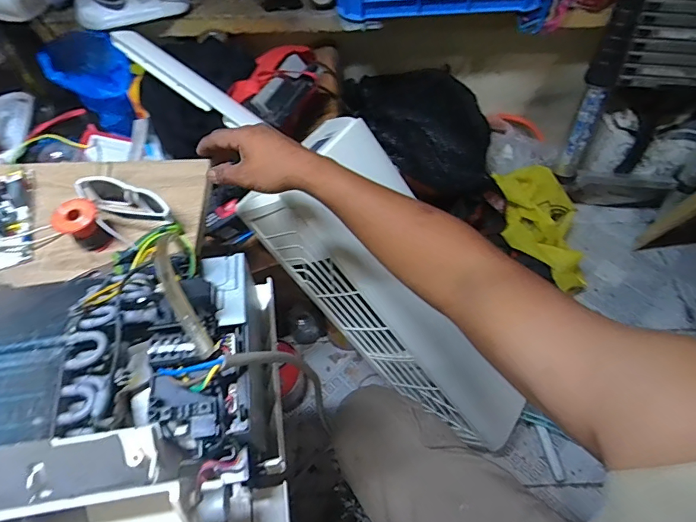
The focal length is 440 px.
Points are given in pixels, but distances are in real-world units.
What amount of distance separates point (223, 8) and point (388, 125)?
51.2 centimetres

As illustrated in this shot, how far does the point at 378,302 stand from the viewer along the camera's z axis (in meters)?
0.825

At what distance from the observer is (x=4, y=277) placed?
55.0 cm

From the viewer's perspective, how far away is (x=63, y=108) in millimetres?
1098

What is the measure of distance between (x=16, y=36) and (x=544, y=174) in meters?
1.390

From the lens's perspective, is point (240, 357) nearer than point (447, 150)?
Yes

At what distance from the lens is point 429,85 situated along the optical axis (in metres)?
1.263

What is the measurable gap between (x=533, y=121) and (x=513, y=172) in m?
0.235

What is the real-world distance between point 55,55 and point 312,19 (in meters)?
0.608

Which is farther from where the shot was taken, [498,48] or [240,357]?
[498,48]

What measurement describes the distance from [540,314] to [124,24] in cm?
120.2

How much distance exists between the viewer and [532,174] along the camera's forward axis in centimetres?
132.5

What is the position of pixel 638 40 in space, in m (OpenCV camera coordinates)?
(0.732, -0.556, 1.096)

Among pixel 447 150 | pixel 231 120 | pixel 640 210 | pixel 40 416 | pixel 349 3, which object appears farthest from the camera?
pixel 640 210

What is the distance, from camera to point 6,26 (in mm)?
914

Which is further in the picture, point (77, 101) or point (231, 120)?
point (77, 101)

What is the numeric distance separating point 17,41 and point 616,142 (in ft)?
5.181

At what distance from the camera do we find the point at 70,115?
1090mm

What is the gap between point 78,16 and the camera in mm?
1070

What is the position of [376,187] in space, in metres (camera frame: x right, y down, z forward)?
(0.032, -0.083, 0.490)

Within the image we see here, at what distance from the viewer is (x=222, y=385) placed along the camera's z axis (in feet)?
1.206

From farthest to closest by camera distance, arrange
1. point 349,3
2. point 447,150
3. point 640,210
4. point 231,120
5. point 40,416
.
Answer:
point 640,210
point 447,150
point 349,3
point 231,120
point 40,416

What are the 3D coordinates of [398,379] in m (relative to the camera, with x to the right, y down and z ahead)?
(0.117, 0.274, 1.006)
